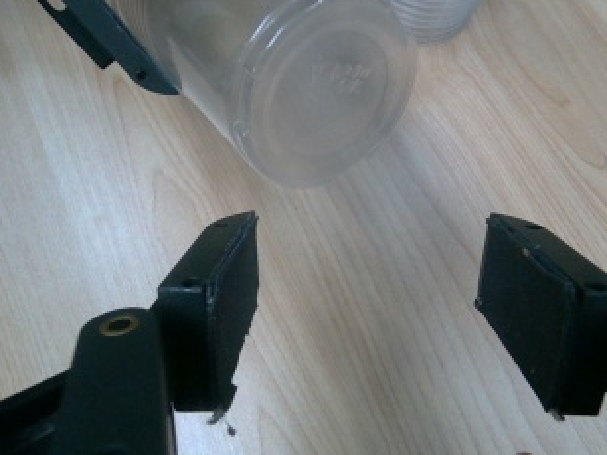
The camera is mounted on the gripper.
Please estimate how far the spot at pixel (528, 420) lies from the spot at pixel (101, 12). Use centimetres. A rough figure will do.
24 centimetres

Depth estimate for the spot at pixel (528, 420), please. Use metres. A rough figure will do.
0.20 metres

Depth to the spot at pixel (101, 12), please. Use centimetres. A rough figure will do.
12 centimetres

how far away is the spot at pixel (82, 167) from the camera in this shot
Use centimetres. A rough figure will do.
22 centimetres

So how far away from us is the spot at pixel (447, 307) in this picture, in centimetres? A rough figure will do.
21 centimetres

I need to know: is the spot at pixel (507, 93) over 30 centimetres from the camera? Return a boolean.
False

